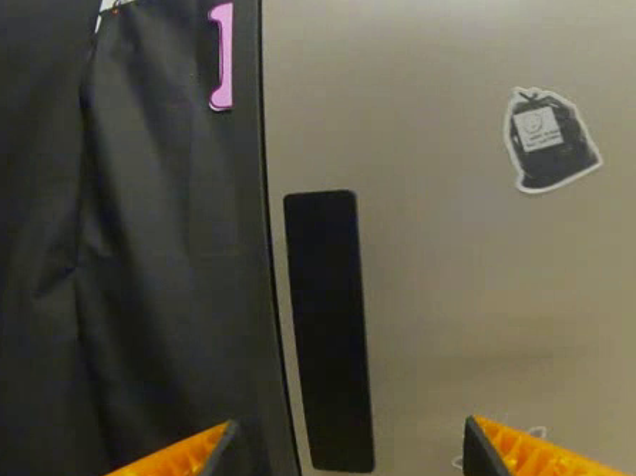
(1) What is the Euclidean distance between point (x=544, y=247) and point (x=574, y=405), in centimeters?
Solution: 8.3 cm
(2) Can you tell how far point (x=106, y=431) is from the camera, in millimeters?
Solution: 843 mm
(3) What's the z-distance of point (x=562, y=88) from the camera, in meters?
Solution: 0.172 m
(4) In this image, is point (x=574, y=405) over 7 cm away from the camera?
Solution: yes
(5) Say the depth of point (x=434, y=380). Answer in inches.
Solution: 7.4 in
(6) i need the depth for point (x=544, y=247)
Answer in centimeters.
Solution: 17.5 cm
